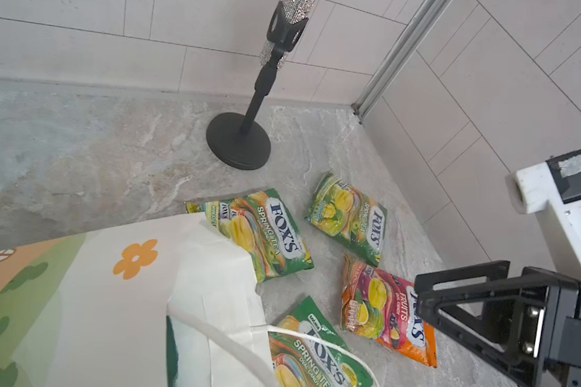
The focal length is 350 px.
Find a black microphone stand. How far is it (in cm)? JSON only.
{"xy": [238, 139], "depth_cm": 58.0}
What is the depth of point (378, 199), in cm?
67.8
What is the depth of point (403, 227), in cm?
66.9
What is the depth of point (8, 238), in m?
0.367
